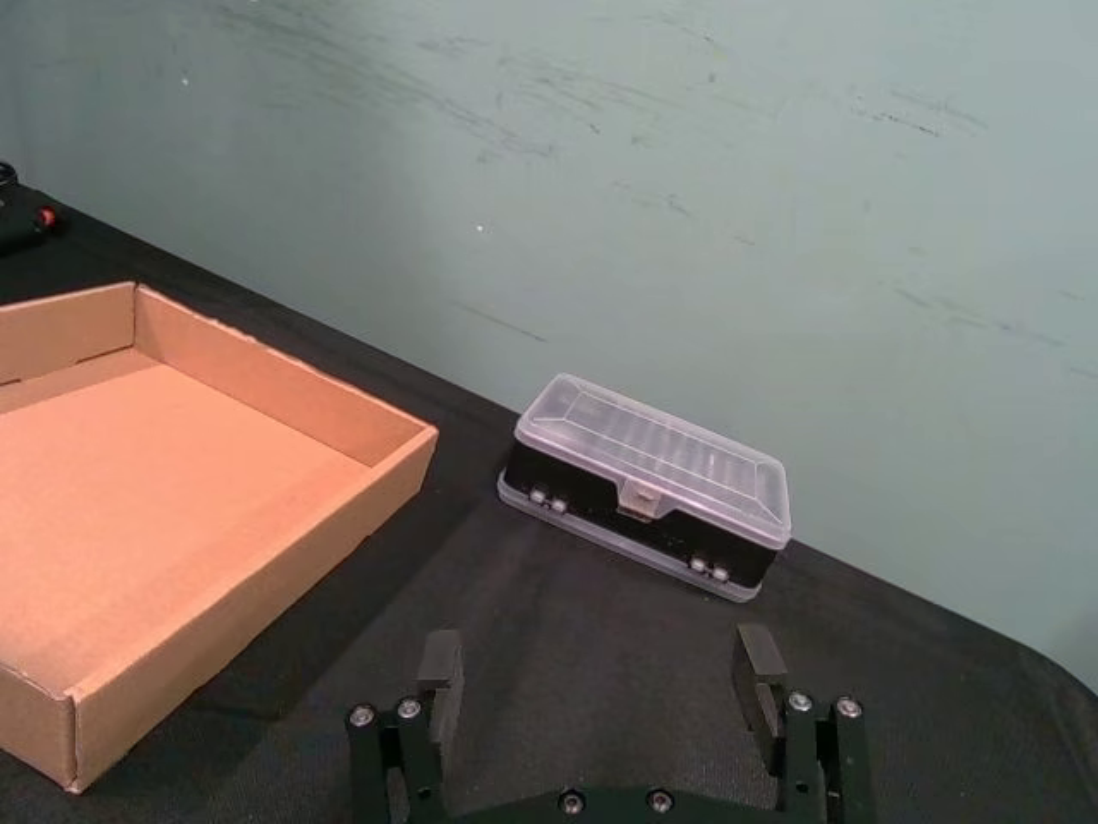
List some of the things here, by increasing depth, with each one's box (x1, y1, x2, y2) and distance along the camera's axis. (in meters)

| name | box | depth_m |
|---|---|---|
| brown cardboard box | [0, 283, 437, 793] | 0.308 |
| clear plastic organizer box | [499, 374, 791, 601] | 0.350 |

